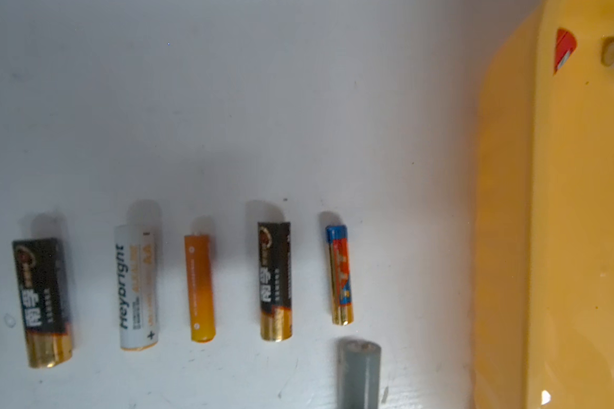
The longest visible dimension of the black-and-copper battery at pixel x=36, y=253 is 49 mm.
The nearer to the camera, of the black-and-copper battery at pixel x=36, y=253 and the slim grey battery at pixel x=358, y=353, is the slim grey battery.
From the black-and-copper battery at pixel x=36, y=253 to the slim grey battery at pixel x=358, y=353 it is 137 mm.
